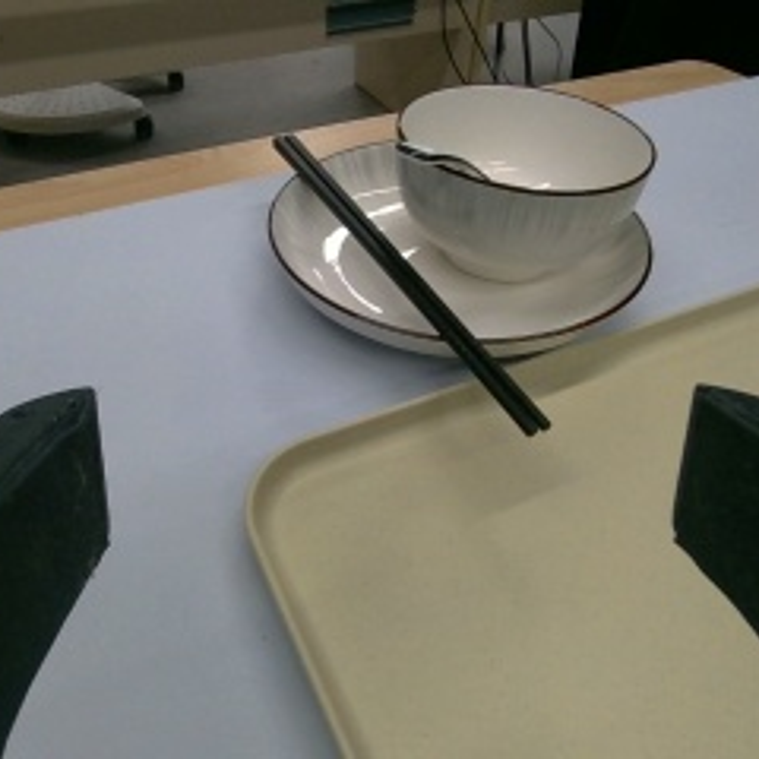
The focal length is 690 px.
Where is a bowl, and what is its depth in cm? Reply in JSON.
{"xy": [558, 150], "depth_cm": 34.2}
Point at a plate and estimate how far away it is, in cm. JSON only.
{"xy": [526, 317], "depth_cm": 31.2}
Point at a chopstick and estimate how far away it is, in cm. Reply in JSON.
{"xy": [494, 377], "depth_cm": 24.3}
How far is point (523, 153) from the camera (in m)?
0.348
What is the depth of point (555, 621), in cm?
21.1
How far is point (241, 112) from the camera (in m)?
1.867
